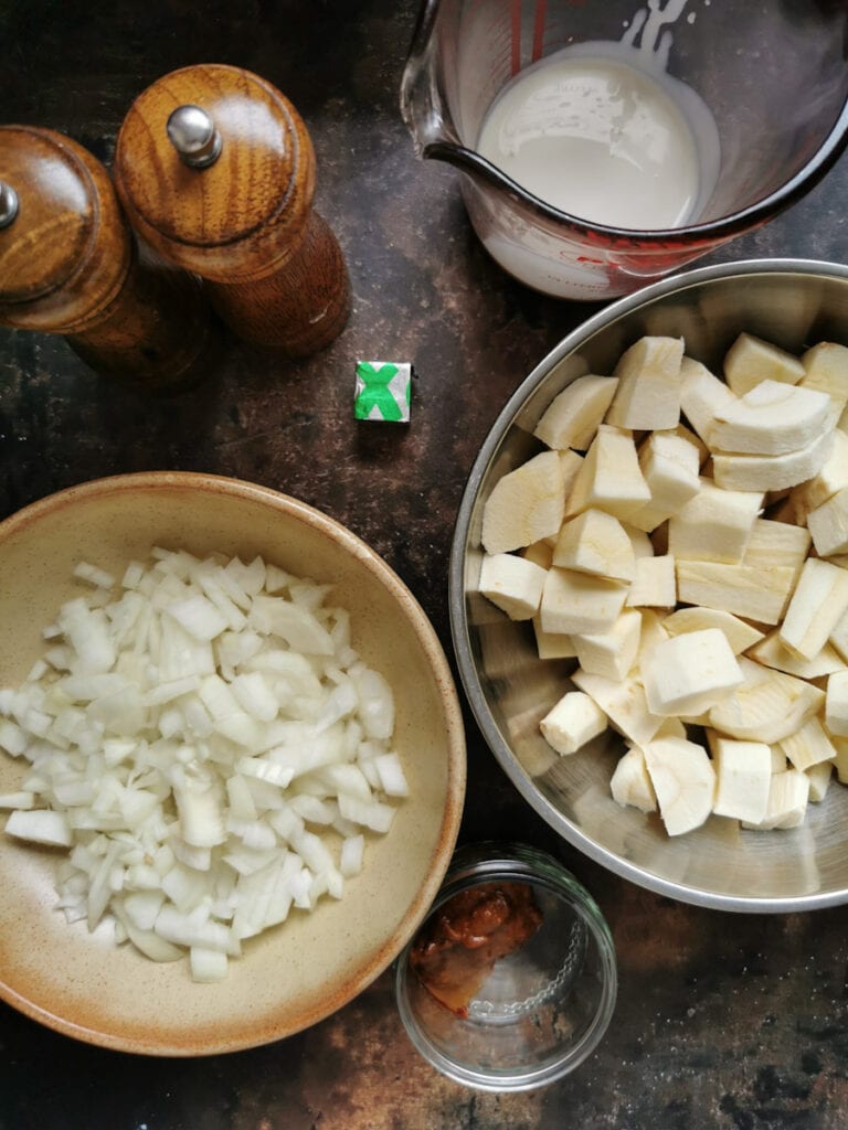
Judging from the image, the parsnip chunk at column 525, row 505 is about four centimetres long.
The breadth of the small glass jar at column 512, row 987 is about eight centimetres.
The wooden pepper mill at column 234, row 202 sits forty-one centimetres from the camera.
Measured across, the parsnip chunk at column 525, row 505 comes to three centimetres.
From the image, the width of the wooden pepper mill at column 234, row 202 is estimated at five centimetres.
